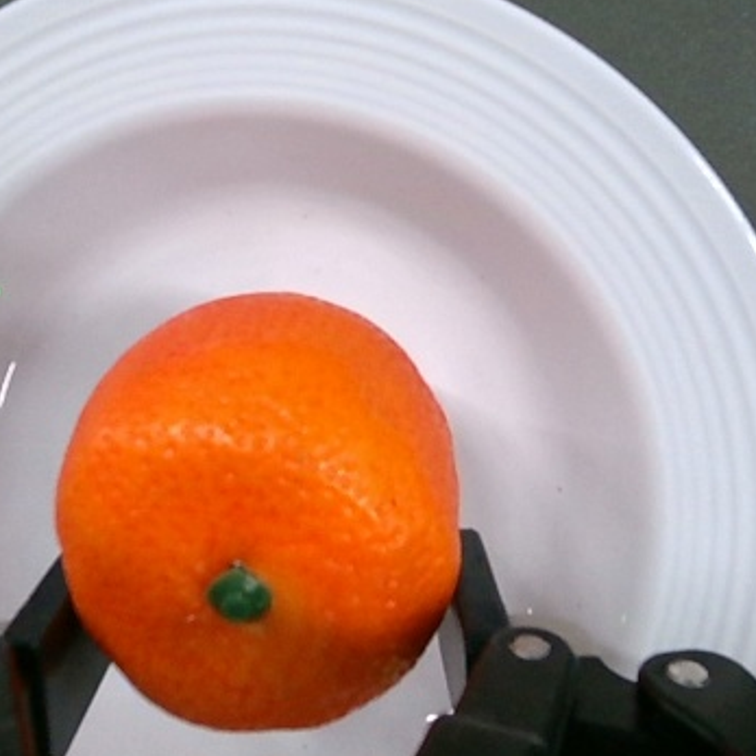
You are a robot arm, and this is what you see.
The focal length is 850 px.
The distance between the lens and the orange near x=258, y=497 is 11 cm.
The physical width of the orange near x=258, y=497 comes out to 6 cm.
